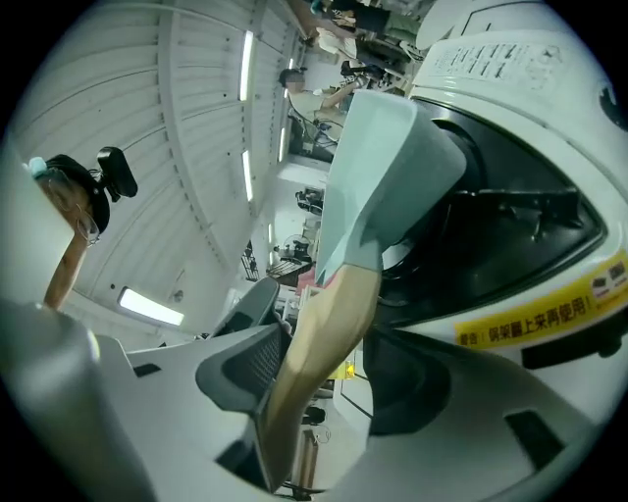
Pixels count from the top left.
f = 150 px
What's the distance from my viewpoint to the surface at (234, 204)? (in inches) About 153.5 inches.
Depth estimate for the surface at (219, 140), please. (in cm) About 234.4 centimeters.
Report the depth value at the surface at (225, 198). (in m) About 3.347 meters.
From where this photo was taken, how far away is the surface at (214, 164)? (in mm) About 2511 millimeters.
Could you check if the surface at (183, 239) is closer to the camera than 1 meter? No.
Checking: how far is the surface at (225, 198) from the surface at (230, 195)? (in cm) About 24.6 centimeters.
